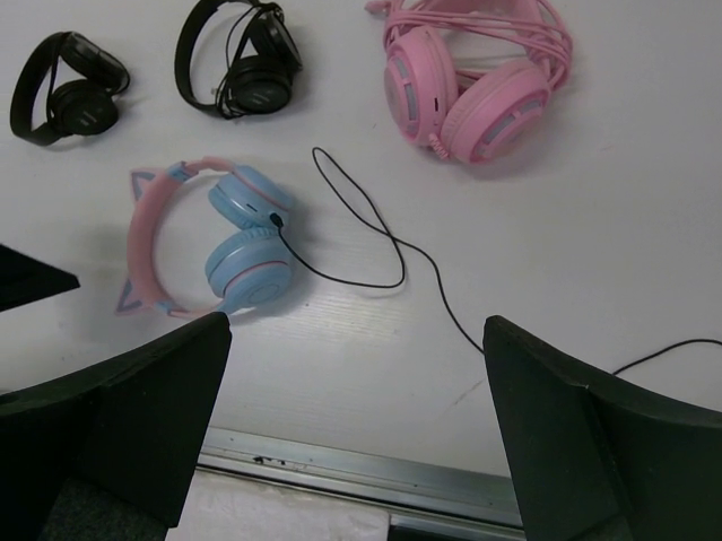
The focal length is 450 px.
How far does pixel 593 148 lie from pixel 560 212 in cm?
7.4

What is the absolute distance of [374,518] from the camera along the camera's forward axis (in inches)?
15.91

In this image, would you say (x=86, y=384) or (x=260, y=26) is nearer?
(x=86, y=384)

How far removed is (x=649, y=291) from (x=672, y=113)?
0.587 ft

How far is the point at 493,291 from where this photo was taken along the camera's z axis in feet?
1.396

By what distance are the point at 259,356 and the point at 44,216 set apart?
0.354 m

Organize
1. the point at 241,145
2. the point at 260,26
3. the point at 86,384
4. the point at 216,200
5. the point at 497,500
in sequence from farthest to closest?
the point at 241,145, the point at 260,26, the point at 216,200, the point at 497,500, the point at 86,384

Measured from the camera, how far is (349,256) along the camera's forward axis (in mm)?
466

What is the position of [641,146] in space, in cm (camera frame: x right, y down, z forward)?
(27.2, -12.1, 41.9)

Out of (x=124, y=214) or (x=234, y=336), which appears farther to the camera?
(x=124, y=214)

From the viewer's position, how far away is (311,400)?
44.7 cm

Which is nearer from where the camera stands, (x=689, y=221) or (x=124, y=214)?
(x=689, y=221)

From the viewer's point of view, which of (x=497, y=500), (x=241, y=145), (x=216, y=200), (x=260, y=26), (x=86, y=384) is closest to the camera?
(x=86, y=384)

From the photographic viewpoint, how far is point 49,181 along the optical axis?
0.581 meters

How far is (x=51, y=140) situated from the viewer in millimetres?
559

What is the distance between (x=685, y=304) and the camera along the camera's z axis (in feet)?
1.263

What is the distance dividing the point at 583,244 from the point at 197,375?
392 millimetres

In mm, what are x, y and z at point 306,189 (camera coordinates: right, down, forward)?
(-60, -90, 492)

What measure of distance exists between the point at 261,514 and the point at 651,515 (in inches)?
17.29

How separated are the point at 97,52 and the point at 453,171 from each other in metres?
0.454

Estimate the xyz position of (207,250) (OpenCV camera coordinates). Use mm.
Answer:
(-174, -23, 507)

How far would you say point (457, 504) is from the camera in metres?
0.400

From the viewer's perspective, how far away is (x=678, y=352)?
37.9 centimetres
